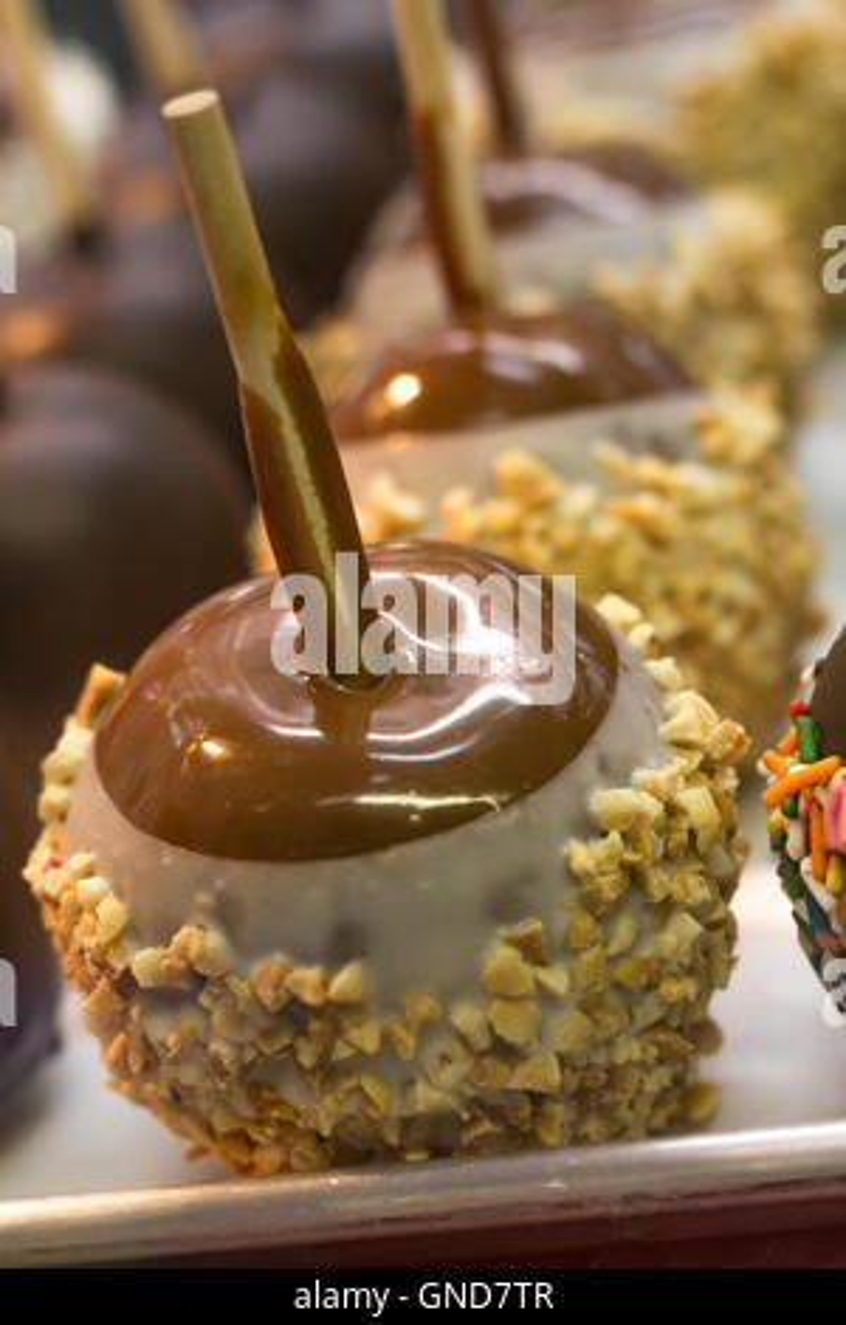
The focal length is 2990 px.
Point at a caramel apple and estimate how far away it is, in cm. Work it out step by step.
Pixel: (384, 830)
Edges: (173, 102), (511, 1143)
Apparent size = √((511 − 173)² + (1143 − 102)²) = 1094 px
Physical size ≈ 14.2 cm
Distance from the camera = focal length × physical size ÷ apparent size = 2990 × 14.2 ÷ 1094 = 38.8 cm
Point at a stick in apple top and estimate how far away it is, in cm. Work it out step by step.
Pixel: (272, 384)
Edges: (187, 97), (362, 683)
Apparent size = √((362 − 187)² + (683 − 97)²) = 612 px
Physical size ≈ 8.0 cm
Distance from the camera = focal length × physical size ÷ apparent size = 2990 × 8.0 ÷ 612 = 39.1 cm
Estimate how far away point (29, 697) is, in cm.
50.9
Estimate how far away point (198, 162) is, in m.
0.380
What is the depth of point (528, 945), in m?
0.380
